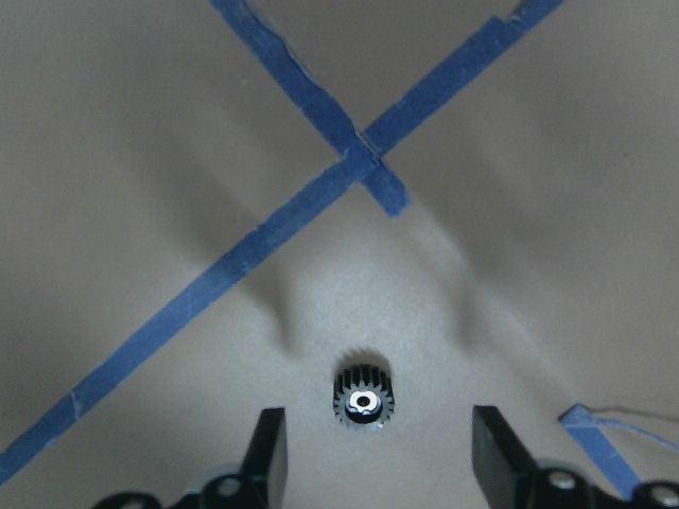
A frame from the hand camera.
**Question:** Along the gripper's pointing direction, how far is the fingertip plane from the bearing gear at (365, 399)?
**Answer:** 16 mm

